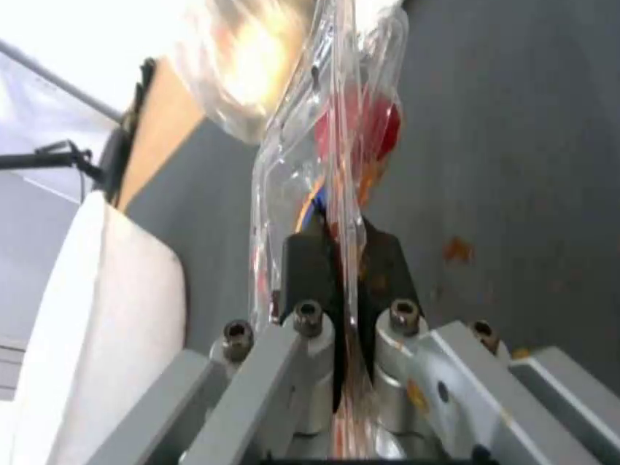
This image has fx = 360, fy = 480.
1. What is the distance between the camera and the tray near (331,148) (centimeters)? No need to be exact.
Somewhere near 12 cm.
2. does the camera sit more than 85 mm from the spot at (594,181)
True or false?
True.
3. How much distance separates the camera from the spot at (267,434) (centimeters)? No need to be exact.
7 cm.
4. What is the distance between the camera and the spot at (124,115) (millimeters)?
806 mm from the camera.
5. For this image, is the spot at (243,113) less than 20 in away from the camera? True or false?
True.
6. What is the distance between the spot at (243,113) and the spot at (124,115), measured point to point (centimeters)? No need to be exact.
Roughly 67 cm.
